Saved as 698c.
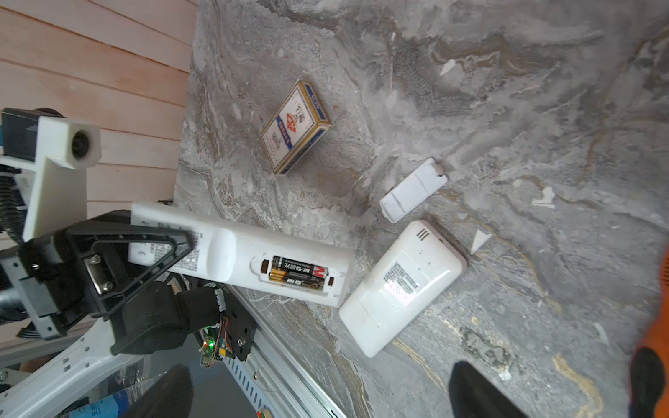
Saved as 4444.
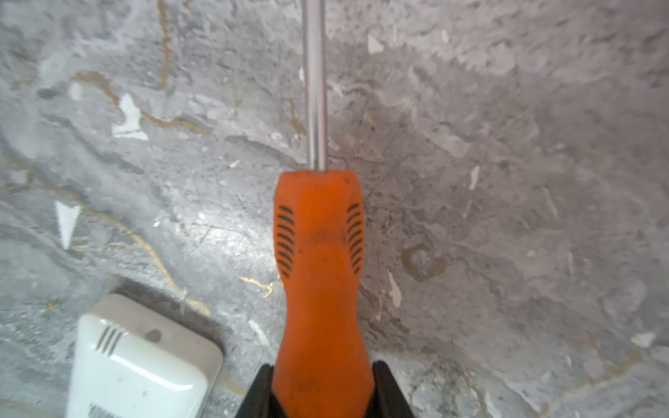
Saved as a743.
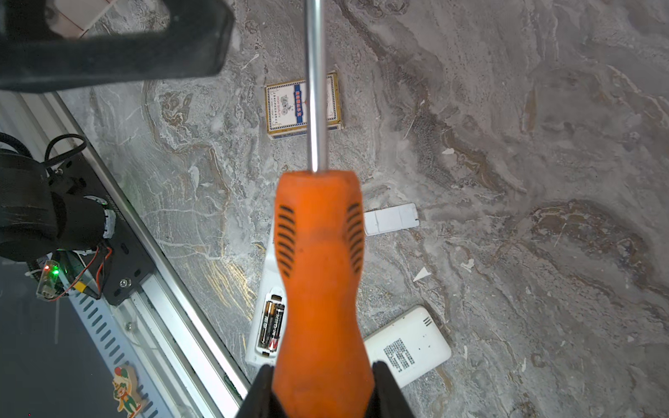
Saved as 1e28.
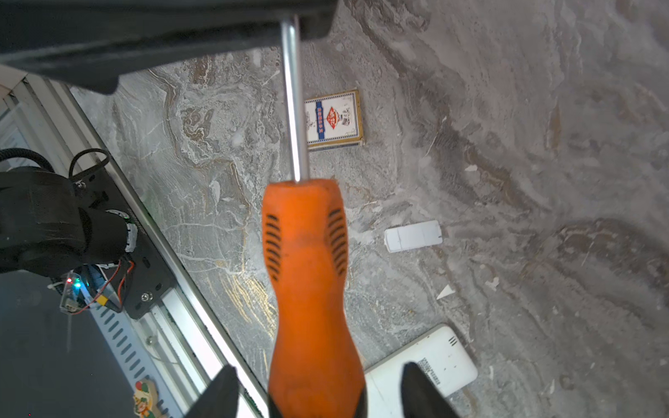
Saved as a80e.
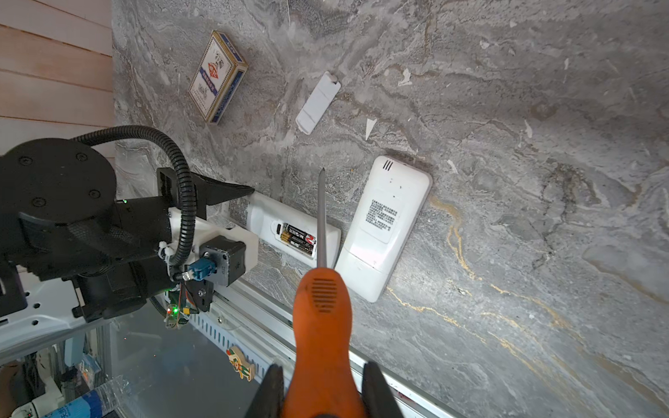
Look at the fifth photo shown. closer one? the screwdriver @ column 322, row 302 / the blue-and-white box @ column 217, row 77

the screwdriver

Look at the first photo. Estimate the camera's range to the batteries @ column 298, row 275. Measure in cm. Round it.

23cm

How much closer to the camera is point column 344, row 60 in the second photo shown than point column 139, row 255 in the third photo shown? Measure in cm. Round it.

26cm

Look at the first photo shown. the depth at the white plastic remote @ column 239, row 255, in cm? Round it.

22cm

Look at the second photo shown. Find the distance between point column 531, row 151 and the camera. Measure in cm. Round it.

8cm

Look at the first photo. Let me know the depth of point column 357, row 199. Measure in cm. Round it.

29cm

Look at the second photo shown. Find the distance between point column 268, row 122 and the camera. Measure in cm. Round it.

8cm

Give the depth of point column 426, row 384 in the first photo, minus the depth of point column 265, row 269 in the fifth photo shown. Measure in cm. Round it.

-12cm

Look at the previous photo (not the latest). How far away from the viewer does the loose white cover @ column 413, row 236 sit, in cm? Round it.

32cm

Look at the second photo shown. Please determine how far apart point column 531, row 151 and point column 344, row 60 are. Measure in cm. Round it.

6cm

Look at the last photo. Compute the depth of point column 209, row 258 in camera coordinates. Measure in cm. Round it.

24cm

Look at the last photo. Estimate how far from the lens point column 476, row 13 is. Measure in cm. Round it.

22cm

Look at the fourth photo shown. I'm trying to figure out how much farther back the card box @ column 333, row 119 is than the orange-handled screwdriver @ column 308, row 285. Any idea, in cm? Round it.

27cm

